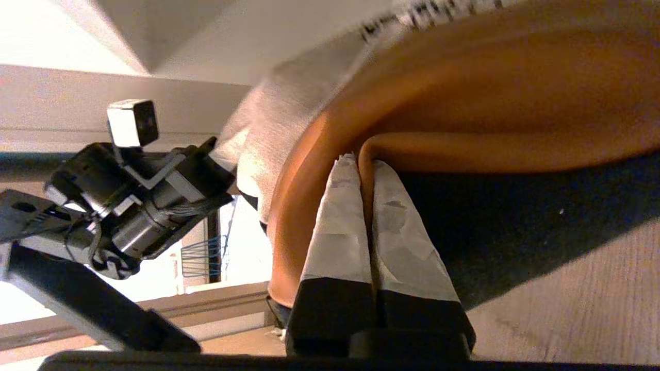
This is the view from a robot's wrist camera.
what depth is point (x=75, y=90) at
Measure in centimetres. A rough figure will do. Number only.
49
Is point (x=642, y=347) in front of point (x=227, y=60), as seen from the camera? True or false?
true
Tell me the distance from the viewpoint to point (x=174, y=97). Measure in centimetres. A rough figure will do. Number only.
54
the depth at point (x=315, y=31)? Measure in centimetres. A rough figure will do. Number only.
58
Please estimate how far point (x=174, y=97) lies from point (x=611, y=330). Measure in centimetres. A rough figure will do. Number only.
70
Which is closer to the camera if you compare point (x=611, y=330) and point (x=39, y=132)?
point (x=611, y=330)
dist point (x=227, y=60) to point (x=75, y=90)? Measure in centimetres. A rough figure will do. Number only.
22
